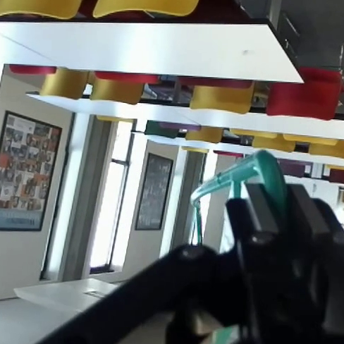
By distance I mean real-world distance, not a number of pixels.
[request] How far do you reckon the spot at (x=89, y=157) is from the spot at (x=85, y=14)? Reply in plain English.
[reply] The Euclidean distance from the spot at (x=89, y=157) to the spot at (x=85, y=14) measures 4.06 metres.
[request] Between the spot at (x=111, y=124) and the spot at (x=9, y=118), which is at greater depth? Reply in plain English.
[reply] Of the spot at (x=111, y=124) and the spot at (x=9, y=118), the more distant from the viewpoint is the spot at (x=111, y=124).
[request] When you look at this photo, can you tell me which of the two, the spot at (x=51, y=255) or the spot at (x=37, y=53), is positioned farther away from the camera that took it? Reply in plain English.
[reply] Out of the spot at (x=51, y=255) and the spot at (x=37, y=53), the one further from the camera is the spot at (x=51, y=255).
[request] What's the distance to the spot at (x=111, y=138) from the camera position? Reply in plain English.
[reply] The camera sees the spot at (x=111, y=138) at a depth of 6.24 metres.
[request] From this vantage point, how far off is the spot at (x=89, y=157)? Reply in plain English.
[reply] The image puts the spot at (x=89, y=157) at a depth of 6.13 metres.
[request] Tell me how far into the scene the spot at (x=85, y=14) sits, measured from the camera. Reply in plain English.
[reply] By my estimate, the spot at (x=85, y=14) is 2.16 metres from the camera.
